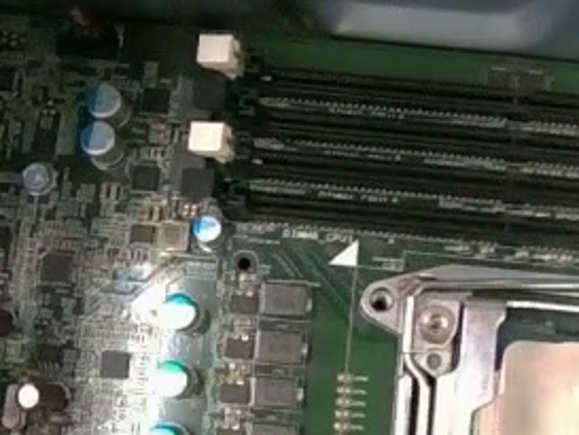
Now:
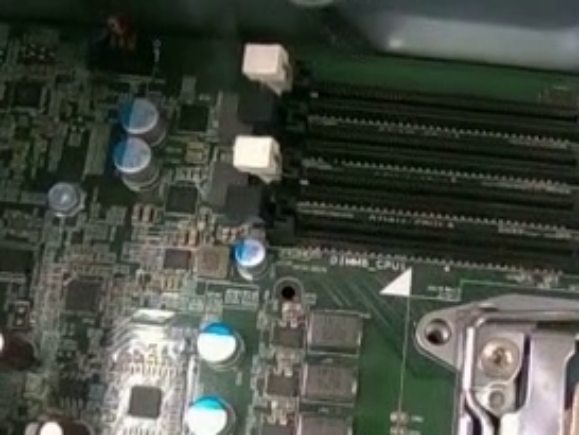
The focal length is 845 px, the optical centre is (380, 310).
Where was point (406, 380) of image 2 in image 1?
[352, 343]
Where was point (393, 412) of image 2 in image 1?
[340, 373]
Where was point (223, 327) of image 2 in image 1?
[185, 297]
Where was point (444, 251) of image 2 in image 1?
[388, 225]
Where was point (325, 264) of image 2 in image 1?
[278, 237]
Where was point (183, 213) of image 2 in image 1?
[147, 190]
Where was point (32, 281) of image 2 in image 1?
[10, 254]
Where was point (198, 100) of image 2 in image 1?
[160, 84]
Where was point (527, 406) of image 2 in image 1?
[460, 367]
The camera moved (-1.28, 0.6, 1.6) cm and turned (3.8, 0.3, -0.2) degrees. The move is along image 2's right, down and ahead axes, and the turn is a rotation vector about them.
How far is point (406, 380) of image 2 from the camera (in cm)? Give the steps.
Match in image 1: (352, 343)
Lens distortion: small
Corrected for the turn = (352, 343) rotated by (-3.8, -0.3, 0.2) degrees = (347, 399)
Shift in x = 347 - 406 = -59 px
Pixels from centre = 347 - 380 = -33 px
Depth = (focal length * move right - pixels from centre * move ahead) / shift = (845 * (-1.28) - (-33) * 1.6) / (-59) = (-1081.6 - (-52.8)) / (-59) = -1028.8 / (-59) = 17.4 cm
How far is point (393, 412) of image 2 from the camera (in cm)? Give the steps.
Match in image 1: (340, 373)
Lens distortion: small
Corrected for the turn = (340, 373) rotated by (-3.8, -0.3, 0.2) degrees = (335, 430)
Shift in x = 335 - 393 = -58 px
Pixels from centre = 335 - 380 = -45 px
Depth = (focal length * move right - pixels from centre * move ahead) / shift = (845 * (-1.28) - (-45) * 1.6) / (-58) = (-1081.6 - (-72)) / (-58) = -1009.6 / (-58) = 17.4 cm
